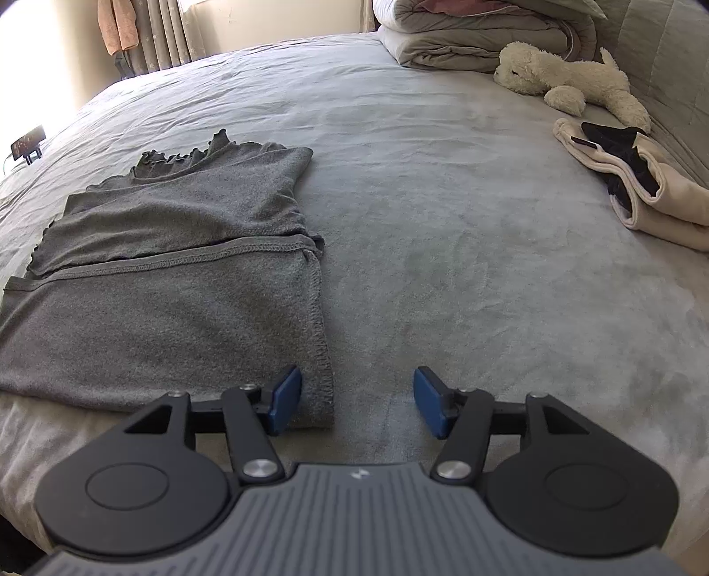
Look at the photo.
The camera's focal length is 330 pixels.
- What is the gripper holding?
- The gripper isn't holding anything.
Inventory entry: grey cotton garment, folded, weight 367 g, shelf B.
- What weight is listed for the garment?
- 367 g
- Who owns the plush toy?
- Can't tell from the photo.
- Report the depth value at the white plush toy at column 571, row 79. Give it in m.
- 0.396 m
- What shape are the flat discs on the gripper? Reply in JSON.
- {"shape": "round"}
